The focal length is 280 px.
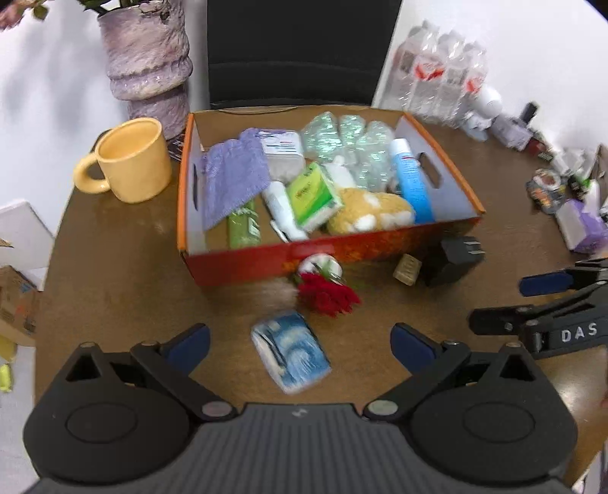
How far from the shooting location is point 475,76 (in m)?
0.415

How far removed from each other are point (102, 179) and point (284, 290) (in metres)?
0.319

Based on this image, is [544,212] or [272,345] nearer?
[272,345]

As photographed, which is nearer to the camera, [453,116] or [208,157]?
[208,157]

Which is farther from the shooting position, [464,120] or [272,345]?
[464,120]

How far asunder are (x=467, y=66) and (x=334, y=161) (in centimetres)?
40.8

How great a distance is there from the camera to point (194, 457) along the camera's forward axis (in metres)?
0.042

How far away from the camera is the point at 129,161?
268mm

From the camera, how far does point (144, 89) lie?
29.2 centimetres

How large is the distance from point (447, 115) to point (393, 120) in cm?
25.3

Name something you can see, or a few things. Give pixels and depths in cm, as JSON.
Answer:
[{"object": "tan tag", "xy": [407, 269], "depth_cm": 30.3}, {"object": "blue packet", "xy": [291, 349], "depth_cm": 23.6}, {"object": "orange box", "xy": [247, 265], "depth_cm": 25.1}, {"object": "black charger", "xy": [452, 258], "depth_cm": 26.6}]

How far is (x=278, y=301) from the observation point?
0.279 meters

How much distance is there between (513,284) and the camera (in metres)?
0.326

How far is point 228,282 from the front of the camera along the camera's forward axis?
275 mm

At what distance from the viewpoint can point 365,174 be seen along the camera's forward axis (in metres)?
0.336

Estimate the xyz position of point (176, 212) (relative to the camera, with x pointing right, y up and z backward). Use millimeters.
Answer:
(-154, 55, -323)

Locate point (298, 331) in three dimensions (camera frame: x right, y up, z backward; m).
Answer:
(-0.002, -0.066, -0.246)

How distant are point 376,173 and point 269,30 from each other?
0.776 feet
